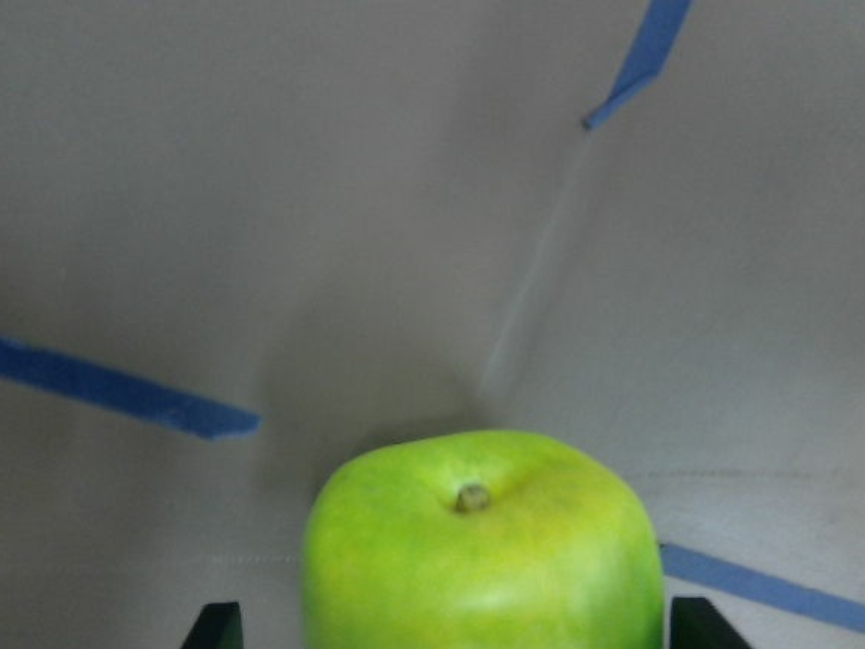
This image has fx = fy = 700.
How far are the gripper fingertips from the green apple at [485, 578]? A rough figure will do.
0.03 m

